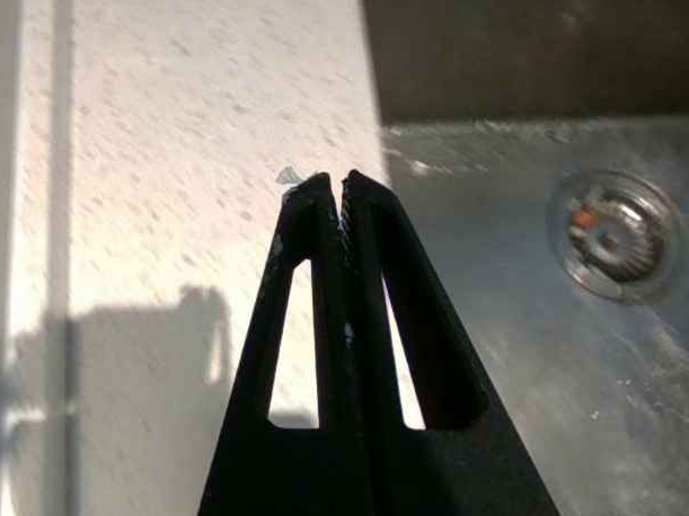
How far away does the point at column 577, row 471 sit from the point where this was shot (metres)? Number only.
0.561
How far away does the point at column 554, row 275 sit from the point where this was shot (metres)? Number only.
0.612
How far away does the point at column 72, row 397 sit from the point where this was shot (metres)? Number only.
0.286
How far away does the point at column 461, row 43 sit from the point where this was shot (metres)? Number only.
0.524
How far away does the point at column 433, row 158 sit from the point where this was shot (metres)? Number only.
0.627
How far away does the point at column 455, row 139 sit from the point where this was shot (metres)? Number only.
0.635
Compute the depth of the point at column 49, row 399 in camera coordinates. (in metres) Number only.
0.275
